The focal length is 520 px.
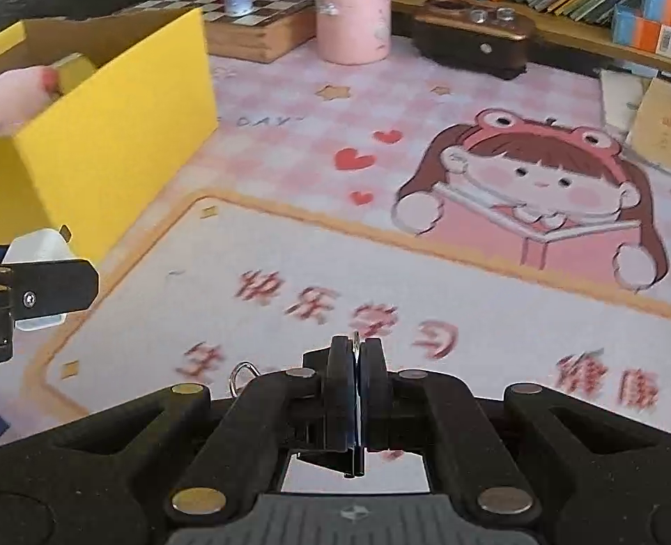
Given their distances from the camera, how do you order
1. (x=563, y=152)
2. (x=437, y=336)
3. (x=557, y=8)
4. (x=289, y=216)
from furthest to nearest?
(x=557, y=8)
(x=563, y=152)
(x=289, y=216)
(x=437, y=336)

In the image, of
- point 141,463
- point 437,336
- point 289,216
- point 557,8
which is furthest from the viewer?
point 557,8

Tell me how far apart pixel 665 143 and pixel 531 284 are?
0.249 m

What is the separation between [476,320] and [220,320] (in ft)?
0.492

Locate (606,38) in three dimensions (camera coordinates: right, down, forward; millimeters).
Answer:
(330, -278, 523)

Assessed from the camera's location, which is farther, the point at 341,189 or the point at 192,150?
the point at 192,150

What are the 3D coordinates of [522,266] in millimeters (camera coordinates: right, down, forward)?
(122, -3, 324)

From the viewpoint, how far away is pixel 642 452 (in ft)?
0.203

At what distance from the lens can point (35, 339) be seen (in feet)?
0.964

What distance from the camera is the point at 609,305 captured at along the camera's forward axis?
295 millimetres

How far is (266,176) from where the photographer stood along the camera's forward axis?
402 mm

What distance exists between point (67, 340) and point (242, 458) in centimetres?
27.3

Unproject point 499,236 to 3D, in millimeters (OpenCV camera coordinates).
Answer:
(112, -24, 344)

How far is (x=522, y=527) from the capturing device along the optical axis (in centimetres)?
5.4

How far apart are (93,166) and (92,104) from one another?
0.041 meters

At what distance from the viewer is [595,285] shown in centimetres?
30.8

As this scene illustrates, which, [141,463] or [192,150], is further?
[192,150]

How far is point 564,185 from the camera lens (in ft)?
1.251

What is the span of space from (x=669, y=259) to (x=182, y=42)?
404 millimetres

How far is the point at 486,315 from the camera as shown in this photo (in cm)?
29.8

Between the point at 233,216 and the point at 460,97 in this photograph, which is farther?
the point at 460,97

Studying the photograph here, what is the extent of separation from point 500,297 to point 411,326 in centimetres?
6.0

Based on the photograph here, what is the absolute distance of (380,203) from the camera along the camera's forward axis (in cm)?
37.4
